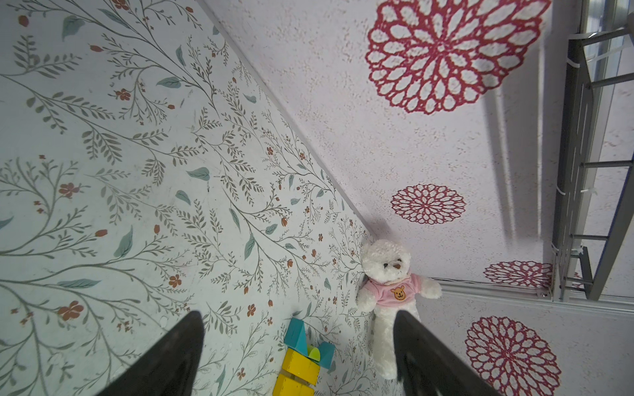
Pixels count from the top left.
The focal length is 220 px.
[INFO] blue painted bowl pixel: Blue painted bowl not found
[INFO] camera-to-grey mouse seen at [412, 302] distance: Not visible
[INFO] teal triangles position in the image: [297, 334]
